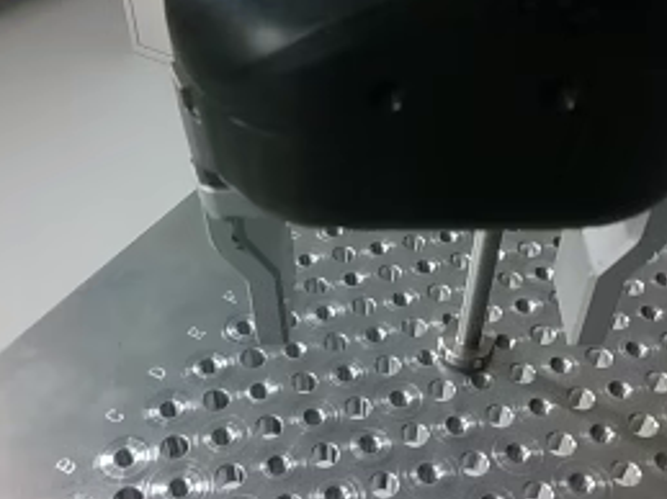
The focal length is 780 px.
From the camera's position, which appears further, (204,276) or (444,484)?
(204,276)

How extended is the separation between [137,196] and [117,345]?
121.6 cm

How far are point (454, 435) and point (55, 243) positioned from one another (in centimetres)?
122.0

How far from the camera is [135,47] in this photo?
1805 mm

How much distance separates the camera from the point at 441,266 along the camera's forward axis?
297 millimetres

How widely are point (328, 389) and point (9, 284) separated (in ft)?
3.75

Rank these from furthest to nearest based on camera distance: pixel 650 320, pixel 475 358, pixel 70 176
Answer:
pixel 70 176 > pixel 650 320 > pixel 475 358

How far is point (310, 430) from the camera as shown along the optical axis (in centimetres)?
24.1

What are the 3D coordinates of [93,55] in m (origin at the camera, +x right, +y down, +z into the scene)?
(-0.535, -0.434, 1.801)

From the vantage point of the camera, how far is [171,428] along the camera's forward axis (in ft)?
0.79

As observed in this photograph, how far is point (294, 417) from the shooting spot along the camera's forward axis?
244 mm

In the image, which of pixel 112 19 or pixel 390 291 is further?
pixel 112 19

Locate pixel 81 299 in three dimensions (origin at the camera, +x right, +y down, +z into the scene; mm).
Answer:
(-89, 18, 281)

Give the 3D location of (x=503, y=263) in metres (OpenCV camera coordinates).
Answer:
(0.065, 0.005, 0.298)

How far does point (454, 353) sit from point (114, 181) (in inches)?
51.26

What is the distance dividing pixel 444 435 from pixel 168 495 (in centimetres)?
8.4

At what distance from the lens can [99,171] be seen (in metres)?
1.49

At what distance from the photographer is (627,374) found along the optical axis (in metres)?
0.26

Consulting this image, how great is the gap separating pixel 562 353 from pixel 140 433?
141 mm

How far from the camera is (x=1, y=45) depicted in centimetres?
182.3

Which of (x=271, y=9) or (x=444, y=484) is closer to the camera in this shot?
(x=271, y=9)

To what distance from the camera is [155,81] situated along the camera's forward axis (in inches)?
68.09

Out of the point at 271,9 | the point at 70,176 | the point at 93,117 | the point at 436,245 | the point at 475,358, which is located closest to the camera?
the point at 271,9
